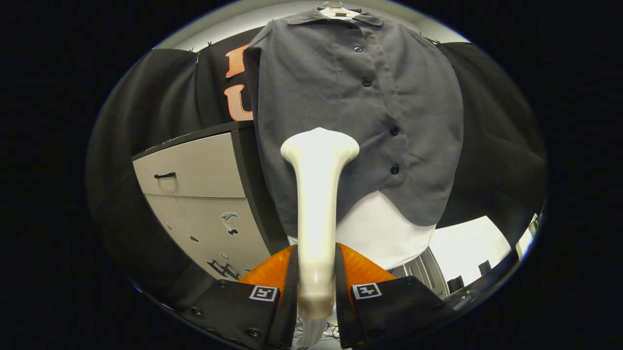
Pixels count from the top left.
> What's the camera depth reading for the pale cabinet at pixel (200, 194) in centimeters? Digits only.
32.4
> As seen in the photo, which lies farther from the camera: the grey button-up shirt at pixel (341, 112) or the white garment steamer at pixel (317, 194)?
grey button-up shirt
> Give the depth of the spot at pixel (363, 197) relative to the camera. I need it in centimeters. Digits only.
27.6
